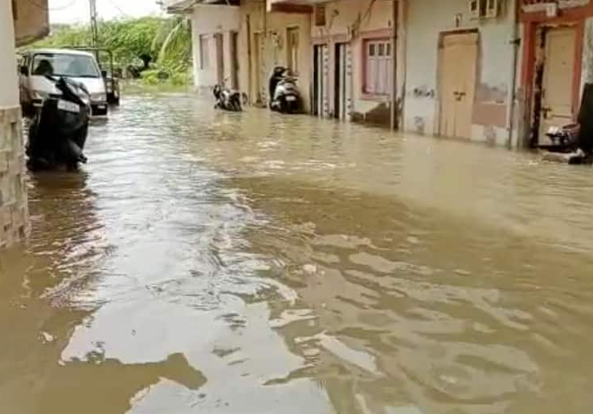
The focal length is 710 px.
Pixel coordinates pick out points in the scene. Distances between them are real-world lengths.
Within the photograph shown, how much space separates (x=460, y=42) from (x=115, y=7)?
25.9 m

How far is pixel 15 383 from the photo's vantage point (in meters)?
3.00

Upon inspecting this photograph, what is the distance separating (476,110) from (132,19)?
105ft

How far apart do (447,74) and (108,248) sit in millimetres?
9476

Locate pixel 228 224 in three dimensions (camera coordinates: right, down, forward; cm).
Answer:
(-57, 14, 590)

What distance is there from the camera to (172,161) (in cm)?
962

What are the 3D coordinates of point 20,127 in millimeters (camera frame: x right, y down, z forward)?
(-2101, -603, 5380)

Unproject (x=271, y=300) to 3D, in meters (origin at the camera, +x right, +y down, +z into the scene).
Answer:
(-0.14, 0.53, 4.02)

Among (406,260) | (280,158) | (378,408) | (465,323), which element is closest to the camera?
(378,408)

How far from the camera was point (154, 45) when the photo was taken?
38406 mm

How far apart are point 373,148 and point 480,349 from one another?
324 inches

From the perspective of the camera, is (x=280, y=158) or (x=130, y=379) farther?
(x=280, y=158)

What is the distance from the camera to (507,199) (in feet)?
22.8

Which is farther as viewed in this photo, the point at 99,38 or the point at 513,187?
the point at 99,38

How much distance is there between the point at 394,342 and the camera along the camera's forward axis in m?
3.42

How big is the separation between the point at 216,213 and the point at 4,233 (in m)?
1.88

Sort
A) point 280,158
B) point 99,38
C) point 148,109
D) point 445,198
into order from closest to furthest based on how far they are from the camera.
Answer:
point 445,198 → point 280,158 → point 148,109 → point 99,38

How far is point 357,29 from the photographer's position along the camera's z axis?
16463mm

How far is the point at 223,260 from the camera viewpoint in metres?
4.84

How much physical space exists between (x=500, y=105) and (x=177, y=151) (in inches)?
211

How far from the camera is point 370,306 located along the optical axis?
3.91 m

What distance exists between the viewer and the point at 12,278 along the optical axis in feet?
14.7

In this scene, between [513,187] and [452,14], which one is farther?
[452,14]
